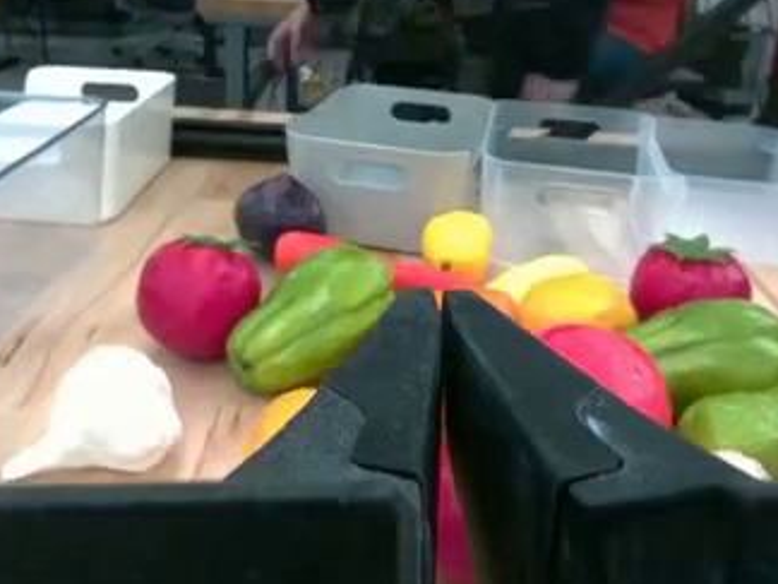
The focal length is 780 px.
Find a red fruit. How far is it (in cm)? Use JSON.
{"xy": [200, 282], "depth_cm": 40.8}
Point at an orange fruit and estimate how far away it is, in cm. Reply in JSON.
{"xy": [579, 296], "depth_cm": 42.4}
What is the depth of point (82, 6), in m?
3.77
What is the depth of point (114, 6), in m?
3.76
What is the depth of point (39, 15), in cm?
379.3
